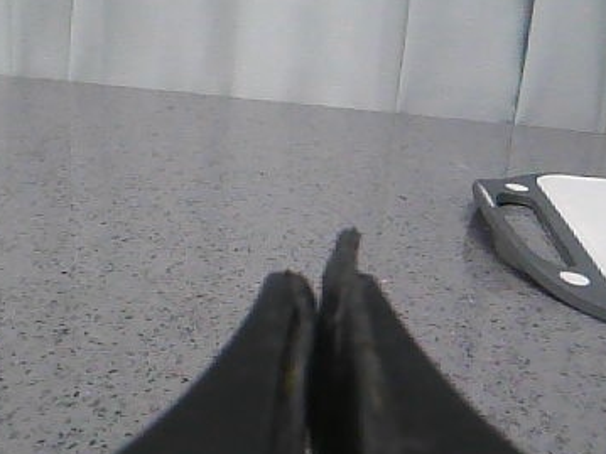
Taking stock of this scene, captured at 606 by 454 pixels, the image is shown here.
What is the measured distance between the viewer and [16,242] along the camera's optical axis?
439 mm

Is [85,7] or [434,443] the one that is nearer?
[434,443]

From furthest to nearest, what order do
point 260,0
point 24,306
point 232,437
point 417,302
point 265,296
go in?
point 260,0 > point 417,302 > point 24,306 > point 265,296 > point 232,437

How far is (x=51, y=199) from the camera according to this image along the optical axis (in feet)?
1.64

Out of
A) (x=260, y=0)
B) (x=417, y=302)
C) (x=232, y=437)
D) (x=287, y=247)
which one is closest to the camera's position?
(x=232, y=437)

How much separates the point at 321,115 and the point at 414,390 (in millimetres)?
679

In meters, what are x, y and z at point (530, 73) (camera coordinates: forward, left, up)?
(0.765, -0.215, 0.144)

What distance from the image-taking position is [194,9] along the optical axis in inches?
29.83

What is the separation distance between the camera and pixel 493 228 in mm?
465

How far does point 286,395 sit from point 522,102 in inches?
28.83

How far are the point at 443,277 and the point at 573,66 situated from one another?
1.348ft

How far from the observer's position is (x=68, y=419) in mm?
302

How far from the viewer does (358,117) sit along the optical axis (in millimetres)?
760

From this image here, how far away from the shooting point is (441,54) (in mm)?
762

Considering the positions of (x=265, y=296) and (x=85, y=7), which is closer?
(x=265, y=296)

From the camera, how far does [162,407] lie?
1.021 feet

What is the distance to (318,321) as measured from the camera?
4.66 inches

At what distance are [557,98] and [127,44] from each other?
41.2cm

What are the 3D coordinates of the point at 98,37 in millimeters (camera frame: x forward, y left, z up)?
(772, 192, 178)

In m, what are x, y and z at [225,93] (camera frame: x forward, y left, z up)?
(0.789, 0.075, 0.128)

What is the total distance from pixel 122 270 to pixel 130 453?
35.0 centimetres

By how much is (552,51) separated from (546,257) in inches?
13.71

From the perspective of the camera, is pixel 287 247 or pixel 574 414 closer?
pixel 574 414
